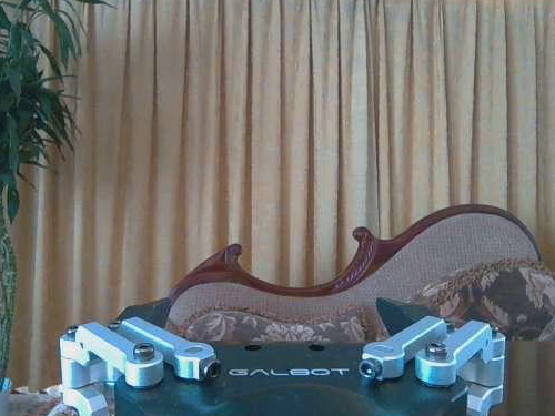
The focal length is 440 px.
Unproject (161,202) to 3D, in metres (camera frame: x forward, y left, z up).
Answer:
(2.337, 0.631, 0.030)

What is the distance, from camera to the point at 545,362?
612mm

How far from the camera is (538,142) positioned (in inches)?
102.37

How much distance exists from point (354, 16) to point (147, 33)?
116.0 centimetres

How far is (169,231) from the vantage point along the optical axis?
2.340 m

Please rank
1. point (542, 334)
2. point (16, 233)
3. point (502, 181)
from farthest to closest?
1. point (502, 181)
2. point (16, 233)
3. point (542, 334)

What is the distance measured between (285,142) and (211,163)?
1.396 feet

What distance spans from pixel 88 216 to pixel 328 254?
130.9 centimetres

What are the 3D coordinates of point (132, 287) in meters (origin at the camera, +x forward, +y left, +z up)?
(2.322, 0.786, -0.434)

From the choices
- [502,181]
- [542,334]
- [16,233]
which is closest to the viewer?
[542,334]

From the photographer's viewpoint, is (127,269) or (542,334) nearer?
(542,334)

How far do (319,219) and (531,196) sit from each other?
1.248m

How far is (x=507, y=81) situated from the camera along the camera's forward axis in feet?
8.491

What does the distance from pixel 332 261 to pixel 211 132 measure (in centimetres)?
96.4

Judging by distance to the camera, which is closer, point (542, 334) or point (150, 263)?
point (542, 334)

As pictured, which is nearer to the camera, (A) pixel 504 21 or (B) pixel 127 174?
(B) pixel 127 174

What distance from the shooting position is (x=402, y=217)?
2.519m

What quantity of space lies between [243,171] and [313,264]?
0.641 metres

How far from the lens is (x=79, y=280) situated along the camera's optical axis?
2.239m

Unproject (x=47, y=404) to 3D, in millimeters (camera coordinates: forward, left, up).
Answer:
(2118, 1159, -990)

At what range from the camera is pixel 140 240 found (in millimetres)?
2328

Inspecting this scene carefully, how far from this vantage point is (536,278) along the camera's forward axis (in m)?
1.672

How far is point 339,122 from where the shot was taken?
95.60 inches
